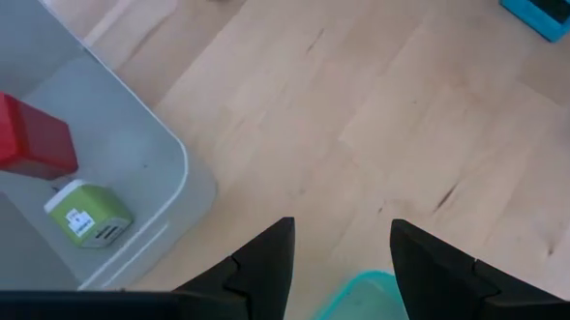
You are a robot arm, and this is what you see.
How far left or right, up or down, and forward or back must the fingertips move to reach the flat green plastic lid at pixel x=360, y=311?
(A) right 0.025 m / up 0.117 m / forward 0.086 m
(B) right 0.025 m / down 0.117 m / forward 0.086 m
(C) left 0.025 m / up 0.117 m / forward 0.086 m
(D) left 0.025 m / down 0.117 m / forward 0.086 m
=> B
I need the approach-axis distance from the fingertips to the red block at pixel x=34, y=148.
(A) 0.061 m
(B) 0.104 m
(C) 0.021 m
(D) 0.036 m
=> B
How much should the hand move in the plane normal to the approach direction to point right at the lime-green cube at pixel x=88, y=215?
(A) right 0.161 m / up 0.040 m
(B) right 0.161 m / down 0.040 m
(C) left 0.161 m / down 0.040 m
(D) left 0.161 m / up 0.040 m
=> C
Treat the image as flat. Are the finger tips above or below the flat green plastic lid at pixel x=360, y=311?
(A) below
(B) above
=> B
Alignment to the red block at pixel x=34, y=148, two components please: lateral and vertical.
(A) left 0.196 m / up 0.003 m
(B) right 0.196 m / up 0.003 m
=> A
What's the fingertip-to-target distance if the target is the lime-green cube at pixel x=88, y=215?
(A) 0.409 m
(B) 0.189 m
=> B
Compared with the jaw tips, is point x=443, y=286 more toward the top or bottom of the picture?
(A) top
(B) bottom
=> B
